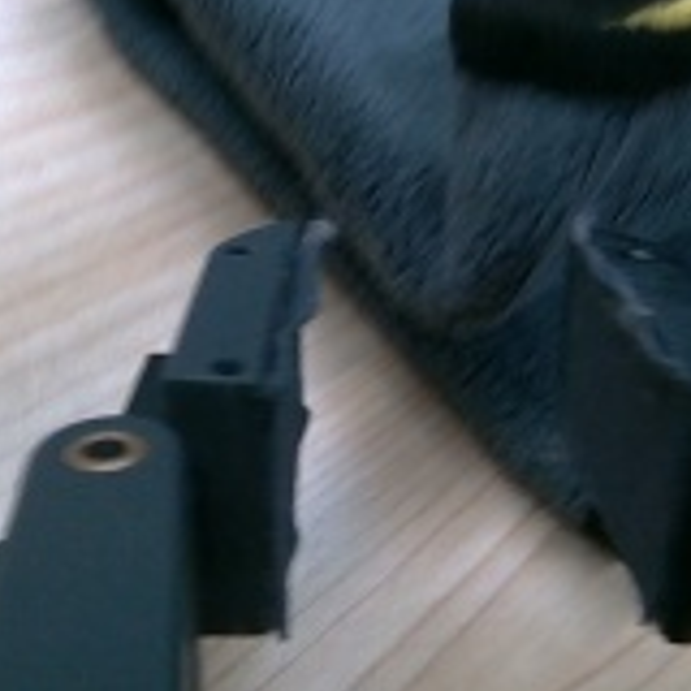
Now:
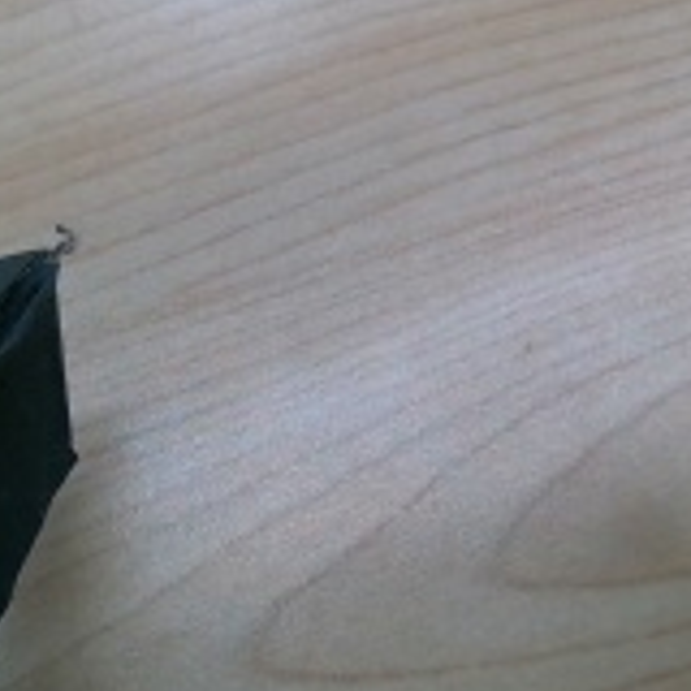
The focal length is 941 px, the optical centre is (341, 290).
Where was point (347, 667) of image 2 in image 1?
out of view
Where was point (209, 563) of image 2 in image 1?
out of view
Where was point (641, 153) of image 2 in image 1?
out of view
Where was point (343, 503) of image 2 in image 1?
out of view
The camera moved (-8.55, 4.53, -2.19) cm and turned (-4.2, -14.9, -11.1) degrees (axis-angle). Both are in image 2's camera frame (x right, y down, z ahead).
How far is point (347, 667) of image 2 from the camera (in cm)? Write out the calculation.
Match in image 1: out of view, so can't triangulate
Estimated depth ≈ 10.0 cm
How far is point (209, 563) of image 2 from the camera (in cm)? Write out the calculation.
Match in image 1: out of view, so can't triangulate
Estimated depth ≈ 10.4 cm
